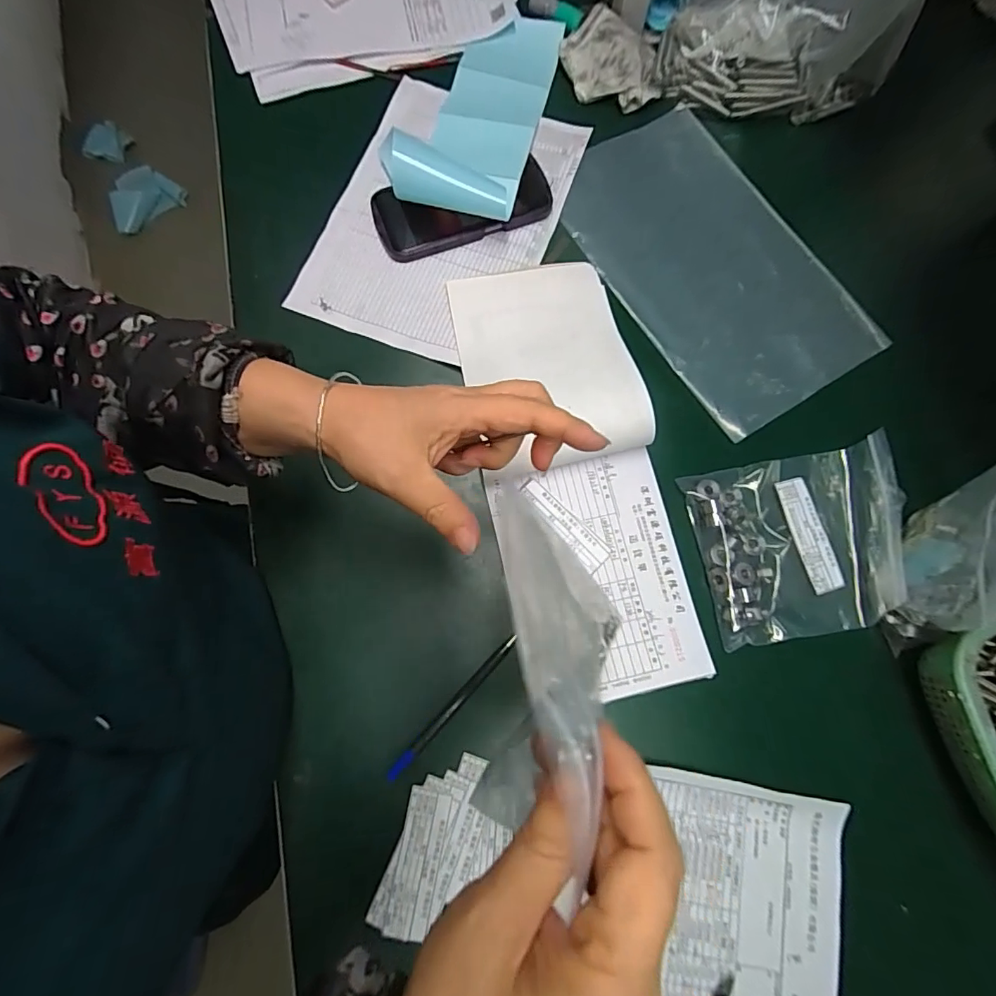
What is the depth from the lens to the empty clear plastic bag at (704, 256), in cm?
48.4
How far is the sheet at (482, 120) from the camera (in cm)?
48.9
